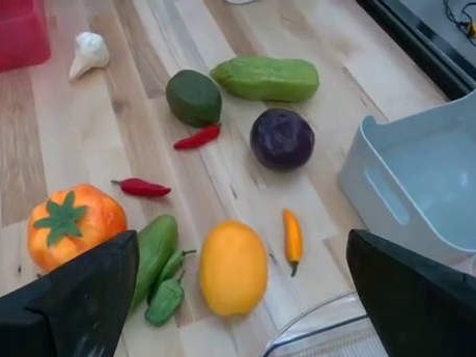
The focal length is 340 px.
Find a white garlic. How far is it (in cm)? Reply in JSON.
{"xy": [89, 52], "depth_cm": 41.0}
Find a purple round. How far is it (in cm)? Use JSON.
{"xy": [281, 137], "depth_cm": 32.4}
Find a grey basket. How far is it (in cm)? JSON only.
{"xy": [457, 176], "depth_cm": 36.2}
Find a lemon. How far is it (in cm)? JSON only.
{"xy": [231, 269], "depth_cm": 25.7}
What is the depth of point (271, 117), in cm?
33.5
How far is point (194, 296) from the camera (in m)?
0.296
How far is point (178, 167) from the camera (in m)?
0.363
